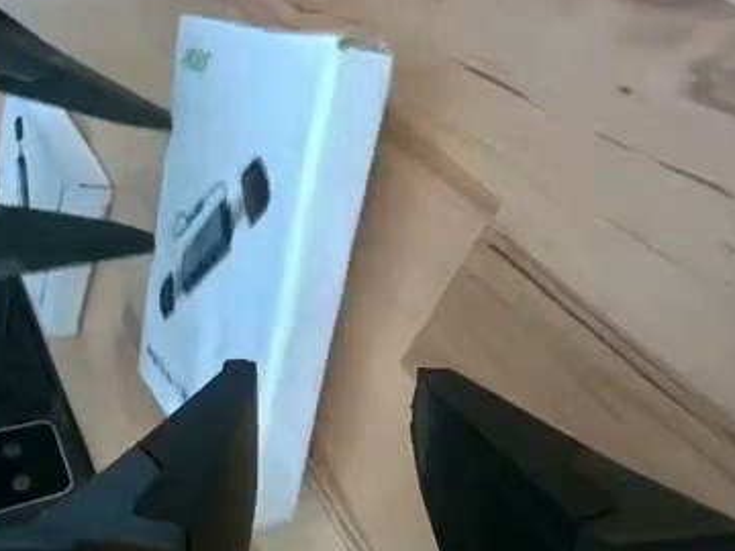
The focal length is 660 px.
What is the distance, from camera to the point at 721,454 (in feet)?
0.343

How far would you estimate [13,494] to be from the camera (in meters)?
0.270

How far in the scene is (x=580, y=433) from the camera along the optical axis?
12.0 centimetres

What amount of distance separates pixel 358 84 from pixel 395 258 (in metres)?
0.038

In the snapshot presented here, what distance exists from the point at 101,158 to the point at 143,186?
0.043 m

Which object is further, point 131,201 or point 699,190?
point 131,201

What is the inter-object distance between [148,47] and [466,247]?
15.9 centimetres

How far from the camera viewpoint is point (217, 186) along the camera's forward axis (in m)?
0.171

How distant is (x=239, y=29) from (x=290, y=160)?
0.042 m

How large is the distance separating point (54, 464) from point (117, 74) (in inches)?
6.94

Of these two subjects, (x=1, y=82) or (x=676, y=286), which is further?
(x=1, y=82)

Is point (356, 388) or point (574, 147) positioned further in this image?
point (356, 388)

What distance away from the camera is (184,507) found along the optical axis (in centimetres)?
5.9

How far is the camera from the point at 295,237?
14.6cm

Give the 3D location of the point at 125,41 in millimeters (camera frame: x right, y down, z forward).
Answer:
(-94, -91, 247)

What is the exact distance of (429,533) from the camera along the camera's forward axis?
0.484ft

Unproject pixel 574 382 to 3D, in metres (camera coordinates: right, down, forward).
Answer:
(0.035, 0.019, 0.121)

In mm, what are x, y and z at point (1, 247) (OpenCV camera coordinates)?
(-107, -8, 181)

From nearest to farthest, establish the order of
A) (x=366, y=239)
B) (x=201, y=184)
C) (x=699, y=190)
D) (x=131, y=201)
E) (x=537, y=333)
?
(x=699, y=190), (x=537, y=333), (x=366, y=239), (x=201, y=184), (x=131, y=201)

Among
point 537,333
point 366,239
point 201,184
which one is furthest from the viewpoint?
point 201,184

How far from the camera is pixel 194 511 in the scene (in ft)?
0.195

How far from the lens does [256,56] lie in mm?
156

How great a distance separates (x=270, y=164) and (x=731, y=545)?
124 mm
